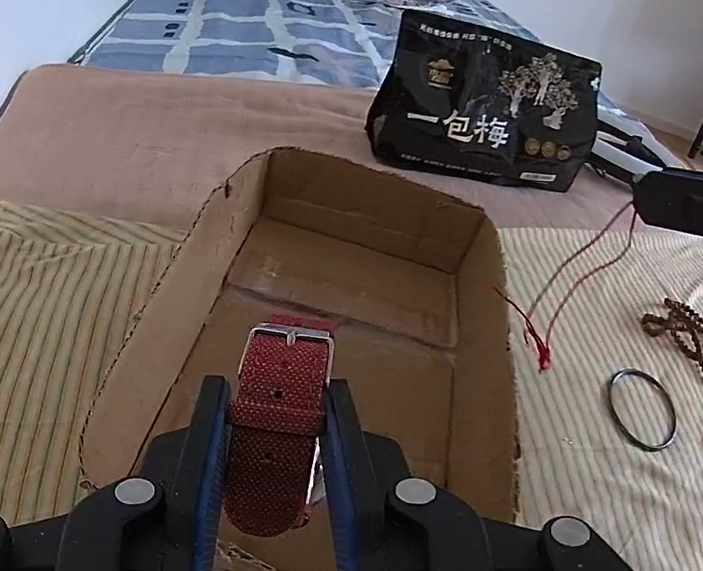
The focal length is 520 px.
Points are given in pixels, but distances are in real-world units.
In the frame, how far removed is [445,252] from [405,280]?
38mm

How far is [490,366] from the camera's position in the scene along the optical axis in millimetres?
270

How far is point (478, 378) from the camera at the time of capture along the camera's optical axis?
28.0 centimetres

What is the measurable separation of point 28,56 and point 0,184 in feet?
0.788

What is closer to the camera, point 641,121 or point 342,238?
point 342,238

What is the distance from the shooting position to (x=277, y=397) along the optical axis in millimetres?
109

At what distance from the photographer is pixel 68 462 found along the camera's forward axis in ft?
0.701

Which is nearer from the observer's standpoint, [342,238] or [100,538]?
[100,538]

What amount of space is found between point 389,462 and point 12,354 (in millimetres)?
248

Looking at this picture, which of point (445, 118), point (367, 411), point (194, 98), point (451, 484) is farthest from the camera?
point (194, 98)

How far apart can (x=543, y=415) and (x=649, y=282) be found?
233 millimetres

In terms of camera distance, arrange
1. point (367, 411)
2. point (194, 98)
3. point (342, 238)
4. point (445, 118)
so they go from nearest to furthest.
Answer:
point (367, 411) → point (342, 238) → point (445, 118) → point (194, 98)

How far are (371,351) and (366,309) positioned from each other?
33 mm

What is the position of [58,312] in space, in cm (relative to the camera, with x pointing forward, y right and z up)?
(27.1, -17.2, -1.8)

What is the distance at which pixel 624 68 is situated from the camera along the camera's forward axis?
5.823ft

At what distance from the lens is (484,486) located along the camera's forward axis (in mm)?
220

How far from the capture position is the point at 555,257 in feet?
1.428

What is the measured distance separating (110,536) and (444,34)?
471 mm

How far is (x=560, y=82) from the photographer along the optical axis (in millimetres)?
471

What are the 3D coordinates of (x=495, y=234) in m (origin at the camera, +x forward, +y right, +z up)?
(0.326, 0.094, 0.032)

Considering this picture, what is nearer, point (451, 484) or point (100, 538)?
point (100, 538)

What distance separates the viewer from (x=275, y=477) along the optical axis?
0.110 m

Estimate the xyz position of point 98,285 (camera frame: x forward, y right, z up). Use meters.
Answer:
(0.294, -0.157, -0.001)
